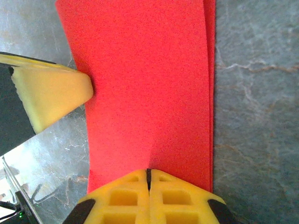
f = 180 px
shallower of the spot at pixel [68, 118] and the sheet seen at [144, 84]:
The sheet seen at [144, 84]
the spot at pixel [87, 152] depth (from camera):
14.2 cm
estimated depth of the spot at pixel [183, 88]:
7.0 cm
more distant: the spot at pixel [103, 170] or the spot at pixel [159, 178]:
The spot at pixel [103, 170]
